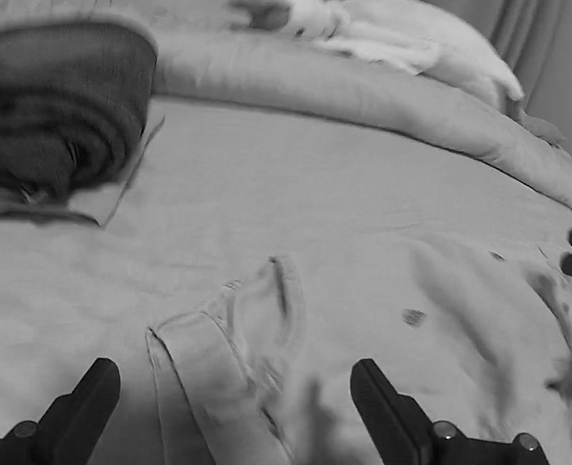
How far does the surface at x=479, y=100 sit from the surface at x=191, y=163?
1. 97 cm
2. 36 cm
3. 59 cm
3
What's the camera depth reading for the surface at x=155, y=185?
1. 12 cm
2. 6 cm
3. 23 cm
3
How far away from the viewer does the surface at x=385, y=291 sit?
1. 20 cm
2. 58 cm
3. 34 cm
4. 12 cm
1
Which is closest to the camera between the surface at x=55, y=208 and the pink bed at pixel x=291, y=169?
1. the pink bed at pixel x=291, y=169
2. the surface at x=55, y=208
2
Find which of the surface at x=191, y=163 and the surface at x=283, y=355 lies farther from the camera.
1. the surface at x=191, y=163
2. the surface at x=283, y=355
1
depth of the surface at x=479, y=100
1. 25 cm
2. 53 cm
2
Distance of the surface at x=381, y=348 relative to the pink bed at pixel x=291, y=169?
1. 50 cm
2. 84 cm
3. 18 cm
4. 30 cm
3
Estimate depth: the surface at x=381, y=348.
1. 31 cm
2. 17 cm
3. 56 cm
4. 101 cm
2
